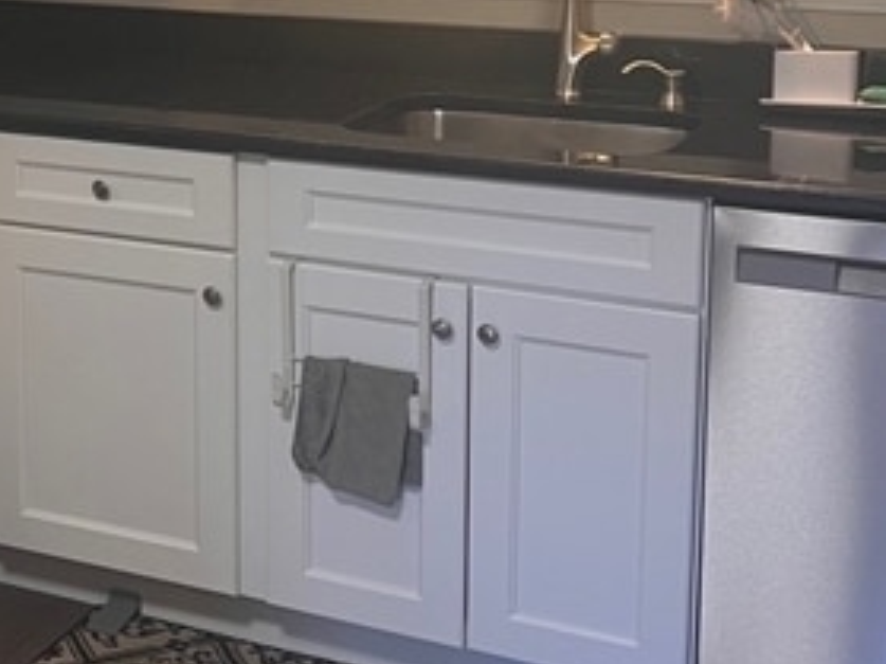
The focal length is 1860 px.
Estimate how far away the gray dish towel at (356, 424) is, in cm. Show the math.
Edges: (359, 361), (359, 505)
Real size: about 21.7 cm
Size in the image = 505 - 361 = 144 px
Depth = focal length * real size / size in the image = 1860 * 21.7 / 144 = 280.3 cm
